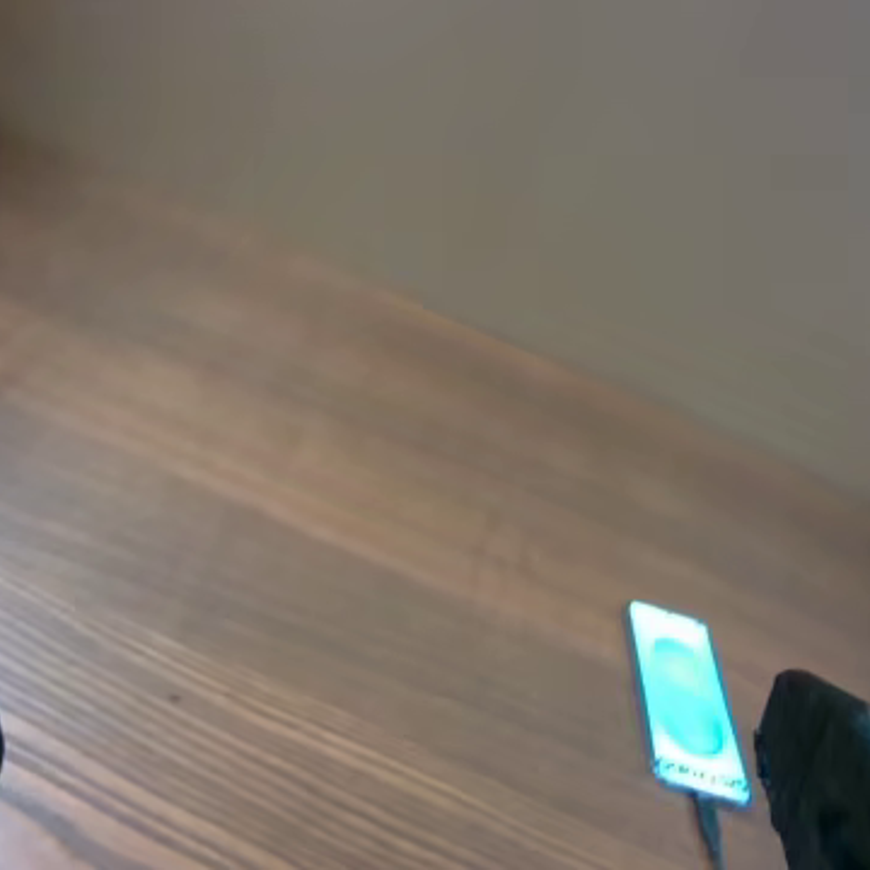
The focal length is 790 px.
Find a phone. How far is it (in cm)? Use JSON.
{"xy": [699, 762], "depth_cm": 50.8}
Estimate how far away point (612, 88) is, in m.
0.686
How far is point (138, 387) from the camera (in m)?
0.596
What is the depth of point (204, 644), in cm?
45.2
